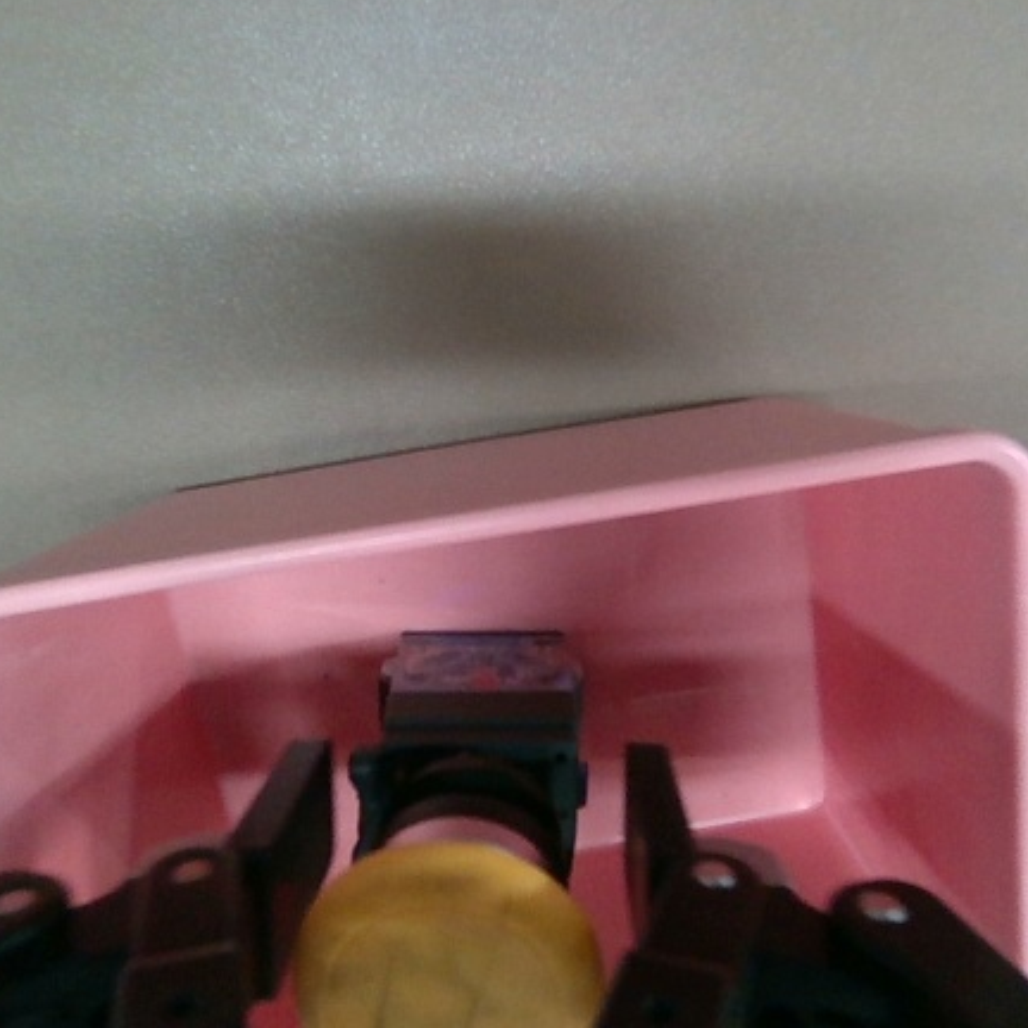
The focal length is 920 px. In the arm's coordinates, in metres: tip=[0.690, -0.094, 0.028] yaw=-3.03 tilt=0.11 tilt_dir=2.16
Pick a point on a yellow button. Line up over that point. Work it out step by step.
Yellow button: at (455, 948)
Going straight down, the gripper lands at: (483, 711)
Error right in the image ≈ -0.003 m
Error up in the image ≈ 0.016 m (measured in the arm's xy plane; from this camera angle, the point appears below the landing spot)
Image right, in the arm's axes = (cos(yaw), sin(yaw)) = (cos(-3.03), sin(-3.03)) = (-0.994, -0.111)
Image up, in the arm's axes = (-sin(yaw), cos(yaw)) = (0.111, -0.994)
Move = error right · image right + error up · image up = -0.003 · (-0.994, -0.111) + 0.016 · (0.111, -0.994) = (0.005, -0.016) m
New position = tip + move = (0.690, -0.094) + (0.005, -0.016) = (0.695, -0.110) m
Distance to move = √(0.005² + (-0.016)²) = 0.017 m
Lined up to begin with (within 0.02 m)? 0.017 < 0.02, so yes
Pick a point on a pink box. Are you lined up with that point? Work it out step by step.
Pink box: at (848, 577)
Going straight down, the gripper lands at: (483, 711)
Error right in the image ≈ 0.069 m
Error up in the image ≈ 0.035 m
Image right, in the arm's axes = (cos(yaw), sin(yaw)) = (cos(-3.03), sin(-3.03)) = (-0.994, -0.111)
Image up, in the arm's axes = (-sin(yaw), cos(yaw)) = (0.111, -0.994)
Move = error right · image right + error up · image up = 0.069 · (-0.994, -0.111) + 0.035 · (0.111, -0.994) = (-0.065, -0.042) m
New position = tip + move = (0.690, -0.094) + (-0.065, -0.042) = (0.625, -0.136) m
Distance to move = √((-0.065)² + (-0.042)²) = 0.077 m
Lined up (within 0.02 m)? 0.077 ≥ 0.02, so no
